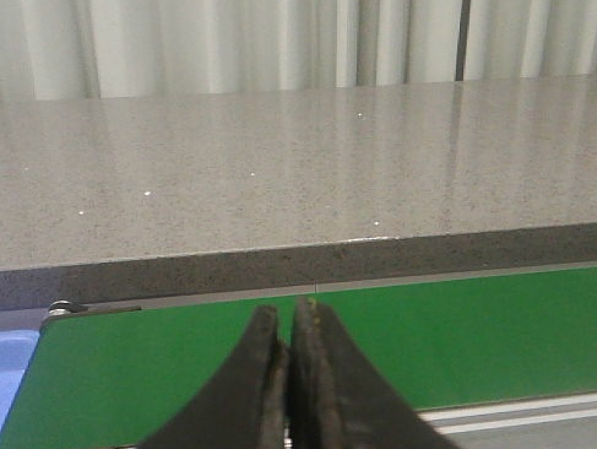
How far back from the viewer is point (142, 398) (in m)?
0.41

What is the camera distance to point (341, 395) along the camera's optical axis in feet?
0.27

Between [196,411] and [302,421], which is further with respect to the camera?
[302,421]

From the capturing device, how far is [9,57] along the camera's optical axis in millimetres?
1047

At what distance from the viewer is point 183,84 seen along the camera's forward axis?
110.6 centimetres

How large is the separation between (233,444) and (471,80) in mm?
1217

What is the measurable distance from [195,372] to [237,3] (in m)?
0.80

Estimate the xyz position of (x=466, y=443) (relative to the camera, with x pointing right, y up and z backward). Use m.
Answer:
(0.124, -0.162, -0.453)

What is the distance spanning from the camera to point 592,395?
1.323 ft

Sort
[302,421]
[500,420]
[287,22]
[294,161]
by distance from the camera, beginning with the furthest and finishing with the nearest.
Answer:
[287,22] > [294,161] > [500,420] > [302,421]

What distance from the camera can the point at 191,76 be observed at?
1.10 m

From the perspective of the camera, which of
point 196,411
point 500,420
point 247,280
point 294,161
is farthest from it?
point 294,161

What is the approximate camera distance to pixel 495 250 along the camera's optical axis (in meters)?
0.58

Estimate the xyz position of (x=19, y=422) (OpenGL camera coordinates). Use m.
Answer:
(-0.180, -0.127, -0.392)

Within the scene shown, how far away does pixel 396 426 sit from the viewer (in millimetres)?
75

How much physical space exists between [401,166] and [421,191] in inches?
3.48

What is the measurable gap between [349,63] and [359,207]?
577 millimetres

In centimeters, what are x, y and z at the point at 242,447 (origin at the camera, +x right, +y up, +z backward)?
(-0.6, -2.5, -7.0)

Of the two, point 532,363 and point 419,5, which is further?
point 419,5

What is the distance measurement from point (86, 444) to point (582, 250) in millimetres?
477

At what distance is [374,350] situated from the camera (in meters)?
0.45

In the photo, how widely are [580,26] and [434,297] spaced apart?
88.6 centimetres

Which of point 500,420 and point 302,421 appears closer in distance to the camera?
point 302,421
